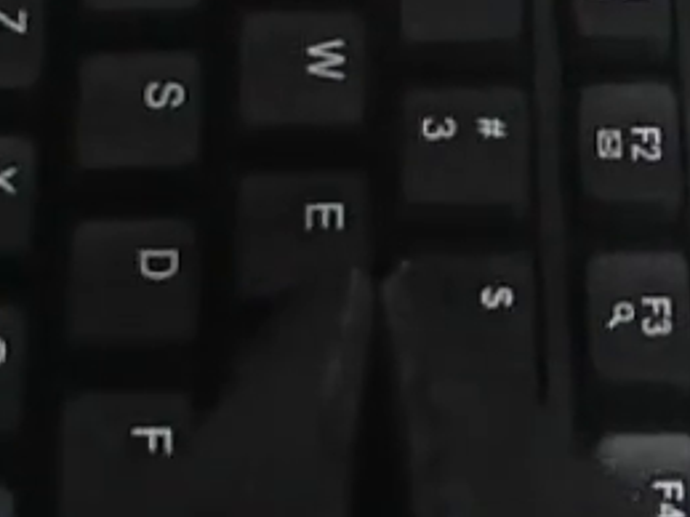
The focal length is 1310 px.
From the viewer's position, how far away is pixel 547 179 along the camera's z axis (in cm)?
14.8

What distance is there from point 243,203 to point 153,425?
2.5cm

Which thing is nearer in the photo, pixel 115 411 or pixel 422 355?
pixel 422 355

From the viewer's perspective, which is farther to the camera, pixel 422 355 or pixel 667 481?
pixel 667 481

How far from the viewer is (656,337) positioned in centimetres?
14.4

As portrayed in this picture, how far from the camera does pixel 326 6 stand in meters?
0.150

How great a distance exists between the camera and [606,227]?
0.482ft

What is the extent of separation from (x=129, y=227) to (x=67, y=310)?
1.1cm

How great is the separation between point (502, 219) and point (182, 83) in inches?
1.55

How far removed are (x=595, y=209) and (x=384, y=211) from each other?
0.023 metres

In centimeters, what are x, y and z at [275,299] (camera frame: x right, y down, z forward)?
(-0.8, 0.4, 14.7)

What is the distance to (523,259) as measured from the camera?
0.479 ft

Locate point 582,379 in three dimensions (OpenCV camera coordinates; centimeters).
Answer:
(2.6, 1.3, 14.6)

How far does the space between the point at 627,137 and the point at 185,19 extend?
2.06 inches

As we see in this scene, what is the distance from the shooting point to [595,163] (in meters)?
0.146

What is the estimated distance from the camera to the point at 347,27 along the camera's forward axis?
0.489 ft

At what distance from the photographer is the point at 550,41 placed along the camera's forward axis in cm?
15.0

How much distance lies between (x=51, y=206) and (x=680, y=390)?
0.237 ft

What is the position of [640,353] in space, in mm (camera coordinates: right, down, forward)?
(32, 10, 144)

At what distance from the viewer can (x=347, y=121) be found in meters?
0.148
